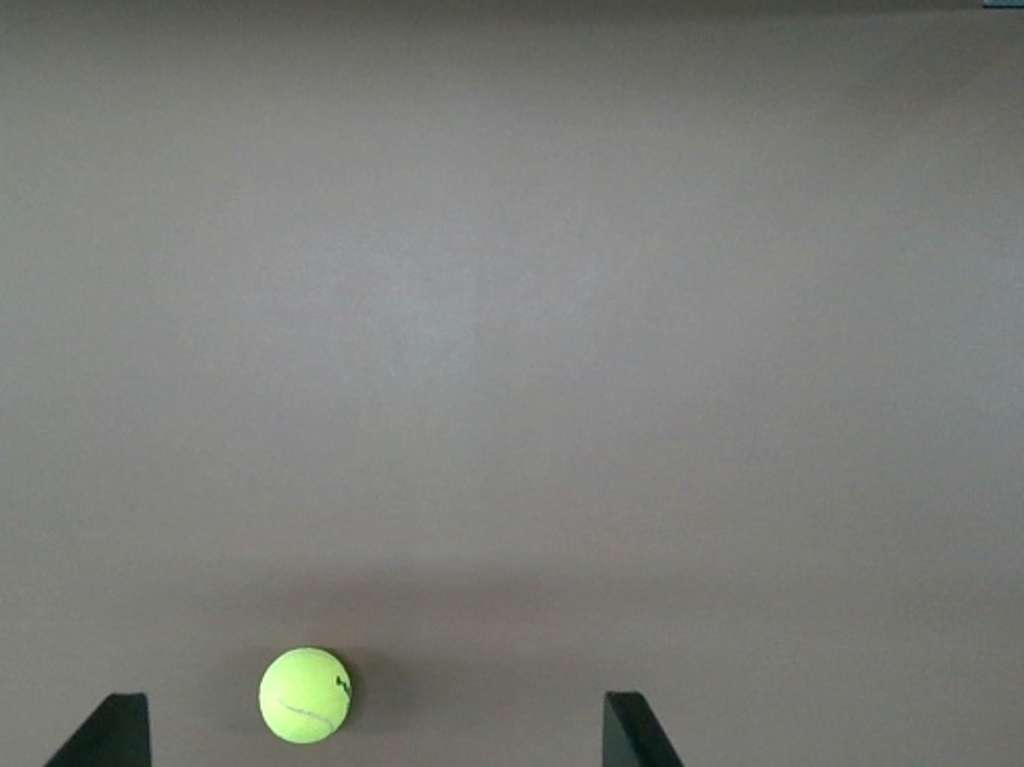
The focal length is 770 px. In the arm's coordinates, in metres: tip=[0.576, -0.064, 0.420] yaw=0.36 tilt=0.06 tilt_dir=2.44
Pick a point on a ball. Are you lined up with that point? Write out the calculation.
Ball: pixel (303, 696)
Spot straight below the gripper: (431, 479)
Error right in the image ≈ -0.089 m
Error up in the image ≈ -0.139 m
Image right, in the arm's axes = (cos(yaw), sin(yaw)) = (cos(0.36), sin(0.36)) = (0.936, 0.352)
Image up, in the arm's axes = (-sin(yaw), cos(yaw)) = (-0.352, 0.936)
Move = error right · image right + error up · image up = -0.089 · (0.936, 0.352) + (-0.139) · (-0.352, 0.936) = (-0.034, -0.161) m
New position = tip + move = (0.576, -0.064) + (-0.034, -0.161) = (0.542, -0.225) m
Distance to move = √((-0.034)² + (-0.161)²) = 0.165 m
Lined up (within 0.02 m)? 0.165 ≥ 0.02, so no
